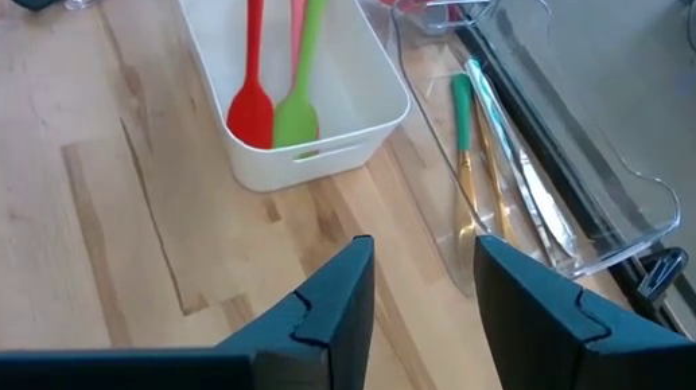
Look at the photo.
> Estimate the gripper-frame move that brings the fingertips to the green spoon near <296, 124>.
90 millimeters to the left, 26 millimeters down, 259 millimeters forward
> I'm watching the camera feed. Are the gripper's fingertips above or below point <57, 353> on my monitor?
above
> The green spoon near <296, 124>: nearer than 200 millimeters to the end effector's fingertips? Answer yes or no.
no
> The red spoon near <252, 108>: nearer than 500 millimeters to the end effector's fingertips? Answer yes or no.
yes
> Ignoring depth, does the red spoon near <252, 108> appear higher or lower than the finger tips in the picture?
higher
